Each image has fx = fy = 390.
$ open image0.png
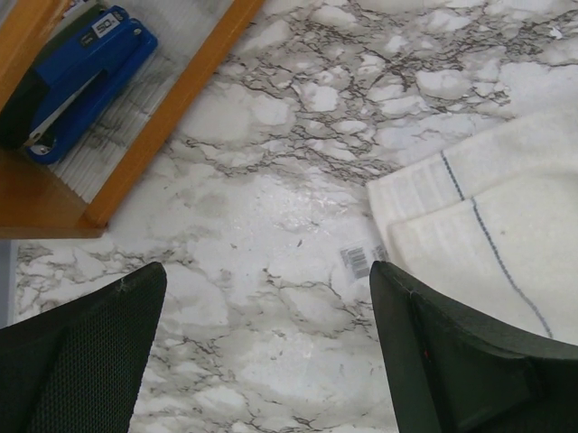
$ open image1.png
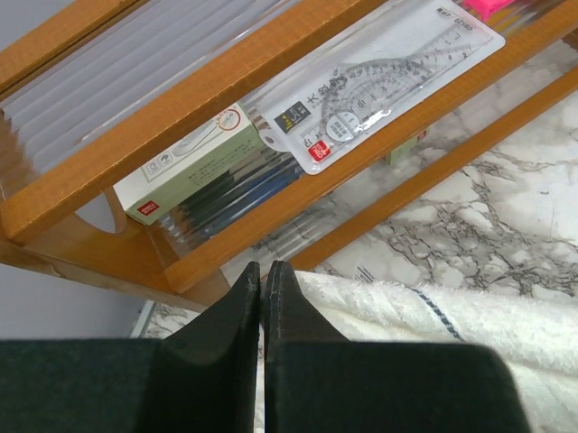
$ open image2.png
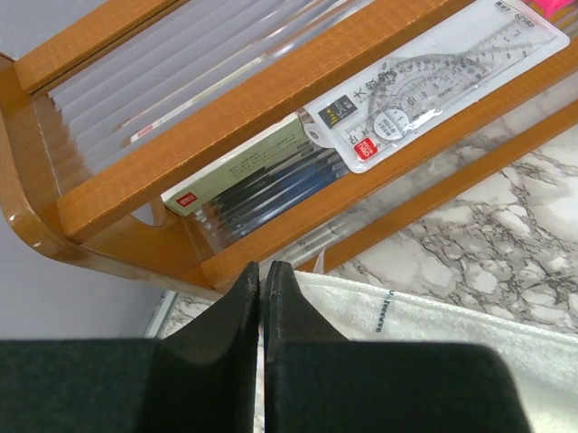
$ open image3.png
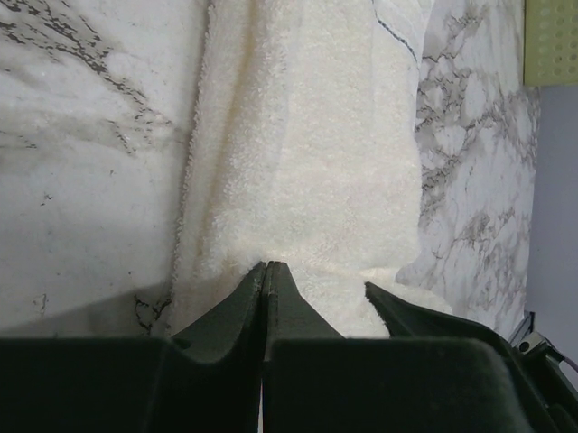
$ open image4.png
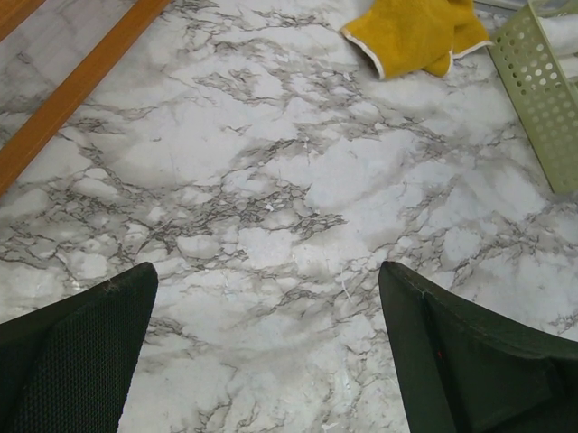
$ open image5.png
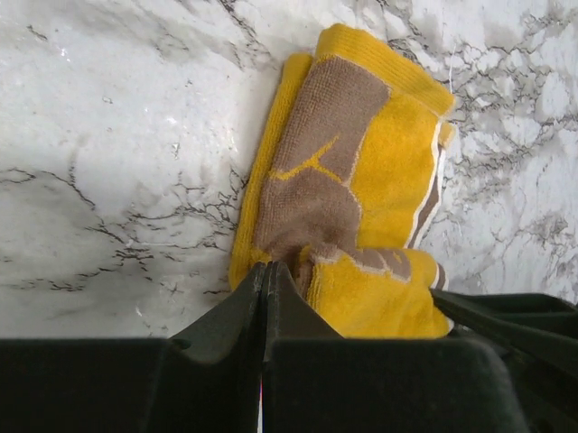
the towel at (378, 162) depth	21.4 cm
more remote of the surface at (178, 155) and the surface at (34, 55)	the surface at (178, 155)
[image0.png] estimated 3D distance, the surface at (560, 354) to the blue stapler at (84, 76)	34.9 cm
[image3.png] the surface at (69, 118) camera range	10.4 cm
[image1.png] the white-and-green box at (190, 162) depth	27.5 cm
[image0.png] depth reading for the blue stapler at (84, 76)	31.0 cm
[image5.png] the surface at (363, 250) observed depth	19.1 cm
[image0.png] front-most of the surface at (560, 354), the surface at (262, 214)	the surface at (560, 354)
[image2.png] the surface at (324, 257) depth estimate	40.0 cm
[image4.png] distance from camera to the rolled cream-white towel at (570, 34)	59.3 cm
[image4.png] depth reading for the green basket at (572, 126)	54.6 cm
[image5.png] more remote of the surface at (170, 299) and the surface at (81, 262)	the surface at (170, 299)
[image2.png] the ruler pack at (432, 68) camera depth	28.4 cm
